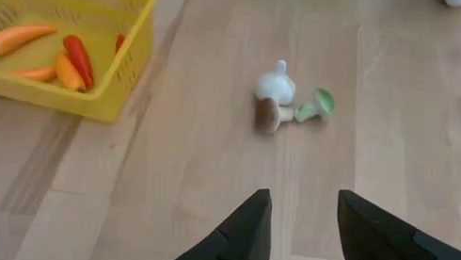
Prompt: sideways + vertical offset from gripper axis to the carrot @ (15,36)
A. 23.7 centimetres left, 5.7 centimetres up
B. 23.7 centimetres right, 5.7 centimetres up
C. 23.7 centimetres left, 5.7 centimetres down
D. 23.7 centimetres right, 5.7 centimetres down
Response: A

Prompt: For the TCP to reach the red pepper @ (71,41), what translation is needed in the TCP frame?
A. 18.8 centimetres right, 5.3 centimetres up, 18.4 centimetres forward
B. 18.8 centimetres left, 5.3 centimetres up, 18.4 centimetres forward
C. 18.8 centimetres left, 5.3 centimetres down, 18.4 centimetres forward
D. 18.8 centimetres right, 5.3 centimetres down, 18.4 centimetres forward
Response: B

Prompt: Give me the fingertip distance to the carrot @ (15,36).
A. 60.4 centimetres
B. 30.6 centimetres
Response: B

